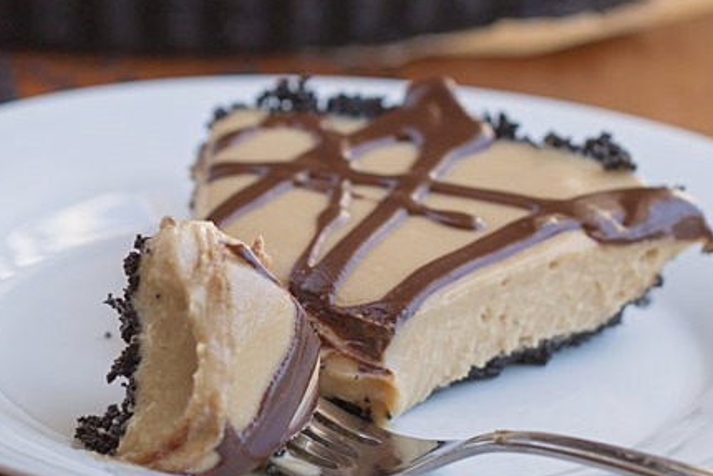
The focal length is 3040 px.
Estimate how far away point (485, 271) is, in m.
0.571
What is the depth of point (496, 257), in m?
0.573
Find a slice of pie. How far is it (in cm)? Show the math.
Pixel: (438, 234)
Edge pixels: (199, 189), (712, 249)
Apparent size = √((712 - 199)² + (249 - 189)²) = 516 px
Real size ≈ 10.0 cm
Depth = focal length · real size / apparent size = 3040 · 10.0 / 516 = 58.9 cm
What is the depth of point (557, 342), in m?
0.589
